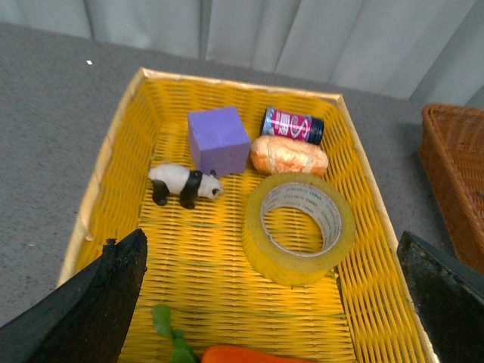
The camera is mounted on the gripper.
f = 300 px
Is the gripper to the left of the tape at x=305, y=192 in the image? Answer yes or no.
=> Yes.
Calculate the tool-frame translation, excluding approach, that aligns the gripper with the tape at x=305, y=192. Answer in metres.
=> You'd move 0.060 metres to the right and 0.105 metres down.
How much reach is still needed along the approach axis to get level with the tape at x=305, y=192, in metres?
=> About 0.205 metres, forward only.
